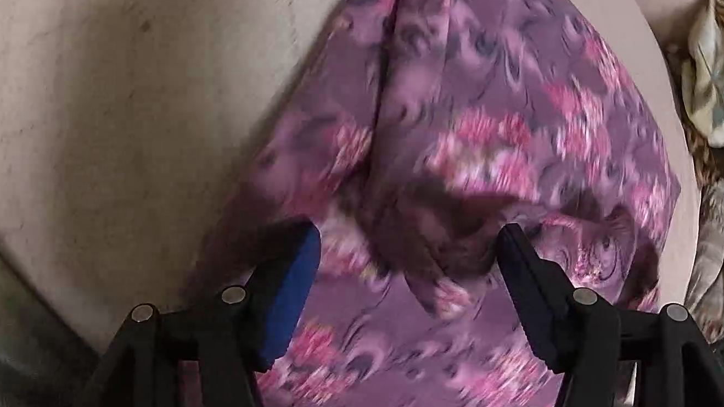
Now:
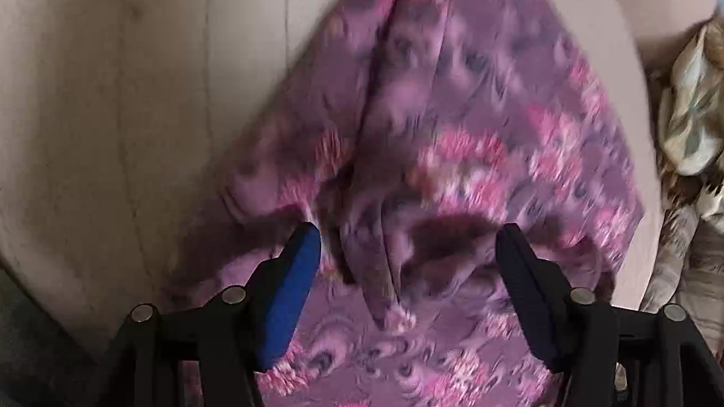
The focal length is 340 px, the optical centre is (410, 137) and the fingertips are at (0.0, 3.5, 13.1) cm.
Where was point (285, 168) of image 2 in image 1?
[304, 162]
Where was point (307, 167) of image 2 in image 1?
[326, 159]
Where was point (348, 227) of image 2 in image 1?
[373, 218]
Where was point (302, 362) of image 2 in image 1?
[338, 368]
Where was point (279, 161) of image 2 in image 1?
[296, 156]
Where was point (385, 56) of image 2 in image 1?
[394, 47]
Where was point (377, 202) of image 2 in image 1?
[398, 190]
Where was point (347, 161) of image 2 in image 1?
[365, 150]
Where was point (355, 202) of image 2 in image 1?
[376, 192]
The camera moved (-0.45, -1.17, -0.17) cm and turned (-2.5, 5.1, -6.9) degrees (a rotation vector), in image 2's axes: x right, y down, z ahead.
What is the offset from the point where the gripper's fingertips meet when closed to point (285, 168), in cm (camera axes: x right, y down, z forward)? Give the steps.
In image 1: (304, 162)
Lens distortion: small
Without the rotation = (304, 162) rotated by (2.5, -5.1, 6.9) degrees = (269, 133)
Parallax in y = 133 - 168 = -35 px
Pixels from centre = 133 - 137 = -4 px
Depth = (focal length * move down - pixels from centre * move ahead) / parallax = (340 * (-1.17) - (-4) * (-0.17)) / (-35) = (-397.8 - 0.68) / (-35) = -398.48 / (-35) = 11.4 cm
Right of the camera ≈ -4.4 cm
Down from the camera ≈ 1.1 cm
Offset = (right, down, depth) - fingertips = (-4.4, 1.1, 11.4) - (0.0, 3.5, 13.1) = (-4.4, -2.4, -1.7) cm
Between the fingers? no
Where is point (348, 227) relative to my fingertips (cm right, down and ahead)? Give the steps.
In image 1: (373, 218)
Lens distortion: small
Without the rotation = (373, 218) rotated by (2.5, -5.1, 6.9) degrees = (334, 197)
Parallax in y = 197 - 227 = -30 px
Pixels from centre = 197 - 137 = 60 px
Depth = (focal length * move down - pixels from centre * move ahead) / parallax = (340 * (-1.17) - 60 * (-0.17)) / (-30) = (-397.8 - (-10.2)) / (-30) = -387.6 / (-30) = 12.9 cm
Right of the camera = (x - centre x) * depth / focal length = (348 - 410) * 12.9 / 340 = -2.4 cm
Down from the camera = (y - centre y) * depth / focal length = (227 - 137) * 12.9 / 340 = 3.4 cm
Offset = (right, down, depth) - fingertips = (-2.4, 3.4, 12.9) - (0.0, 3.5, 13.1) = (-2.4, -0.1, -0.2) cm
Between the fingers? maybe
